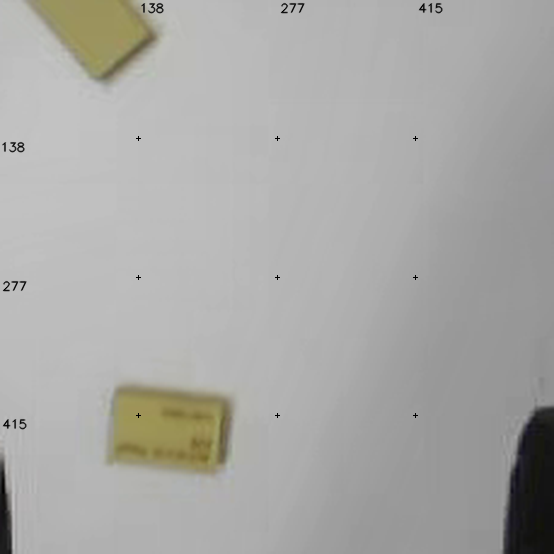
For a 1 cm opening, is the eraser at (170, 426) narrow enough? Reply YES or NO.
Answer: NO
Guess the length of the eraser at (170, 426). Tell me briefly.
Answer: around 3 cm
